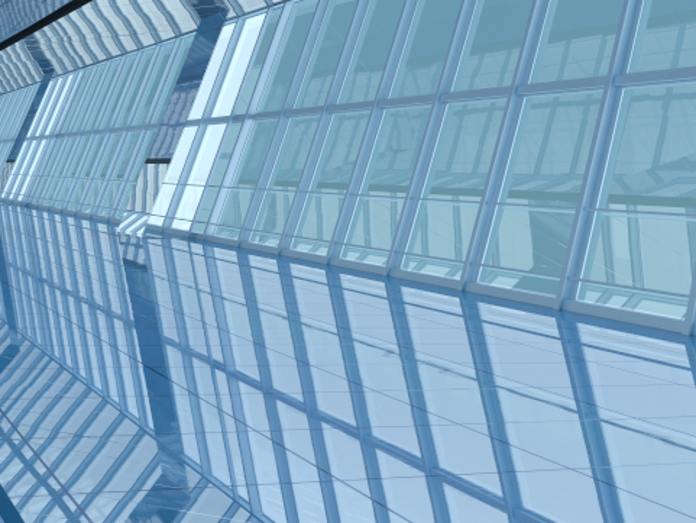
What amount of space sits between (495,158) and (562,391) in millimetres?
7407

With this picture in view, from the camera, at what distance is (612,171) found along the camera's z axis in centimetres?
4205

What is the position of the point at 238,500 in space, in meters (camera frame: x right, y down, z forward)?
(-0.38, 0.76, 4.84)

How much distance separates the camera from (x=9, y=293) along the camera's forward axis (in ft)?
39.3

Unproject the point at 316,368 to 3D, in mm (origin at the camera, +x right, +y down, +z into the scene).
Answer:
(-187, 586, 8125)

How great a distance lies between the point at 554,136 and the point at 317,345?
3262 cm

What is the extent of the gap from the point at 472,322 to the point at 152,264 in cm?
649

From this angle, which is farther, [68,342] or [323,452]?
[68,342]

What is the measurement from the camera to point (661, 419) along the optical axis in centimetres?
690

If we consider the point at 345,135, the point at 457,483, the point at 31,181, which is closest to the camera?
the point at 457,483

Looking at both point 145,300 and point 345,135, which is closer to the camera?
point 145,300

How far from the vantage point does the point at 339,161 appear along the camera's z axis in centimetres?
3864

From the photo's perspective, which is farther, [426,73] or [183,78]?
[426,73]

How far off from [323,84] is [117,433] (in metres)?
34.8

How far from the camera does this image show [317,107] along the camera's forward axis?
68.4 ft

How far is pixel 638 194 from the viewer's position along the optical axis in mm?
42658

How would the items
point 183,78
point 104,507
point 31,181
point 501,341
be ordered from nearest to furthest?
point 104,507 → point 501,341 → point 183,78 → point 31,181

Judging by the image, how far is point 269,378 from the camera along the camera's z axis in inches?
301

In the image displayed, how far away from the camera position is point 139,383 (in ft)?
23.9

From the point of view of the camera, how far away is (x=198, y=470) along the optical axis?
17.3ft

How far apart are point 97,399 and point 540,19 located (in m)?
9.64

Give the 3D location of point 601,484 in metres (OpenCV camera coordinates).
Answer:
(0.98, 0.79, 5.35)

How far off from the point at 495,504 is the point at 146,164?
21403 millimetres
